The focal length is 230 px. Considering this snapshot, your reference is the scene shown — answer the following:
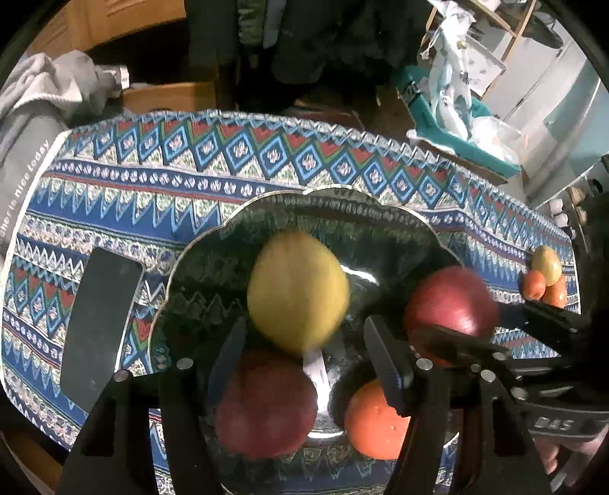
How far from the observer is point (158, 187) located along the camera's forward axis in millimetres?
191

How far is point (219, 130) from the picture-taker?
20.8cm

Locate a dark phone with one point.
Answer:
(99, 324)

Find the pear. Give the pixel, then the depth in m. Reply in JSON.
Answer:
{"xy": [299, 289], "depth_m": 0.116}

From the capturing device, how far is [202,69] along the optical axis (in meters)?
0.419

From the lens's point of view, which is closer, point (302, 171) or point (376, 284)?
point (376, 284)

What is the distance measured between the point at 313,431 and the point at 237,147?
0.875 feet

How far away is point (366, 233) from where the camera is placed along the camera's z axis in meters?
0.182

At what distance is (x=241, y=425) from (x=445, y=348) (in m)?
0.117

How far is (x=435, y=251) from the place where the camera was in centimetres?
16.9

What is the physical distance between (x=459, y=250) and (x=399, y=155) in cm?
13.0

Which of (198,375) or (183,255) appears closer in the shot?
(198,375)

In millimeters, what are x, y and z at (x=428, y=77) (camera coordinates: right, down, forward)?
(289, -414, 361)

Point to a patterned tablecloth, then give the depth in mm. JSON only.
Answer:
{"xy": [236, 156], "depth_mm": 209}

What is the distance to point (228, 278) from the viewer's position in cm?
18.6

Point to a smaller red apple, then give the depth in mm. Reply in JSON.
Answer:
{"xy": [267, 404], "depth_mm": 105}

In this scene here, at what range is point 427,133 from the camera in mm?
351

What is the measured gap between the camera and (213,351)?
8.1 centimetres

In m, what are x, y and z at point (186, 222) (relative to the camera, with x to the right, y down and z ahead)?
(-0.107, -0.031, 0.194)

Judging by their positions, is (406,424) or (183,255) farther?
(183,255)
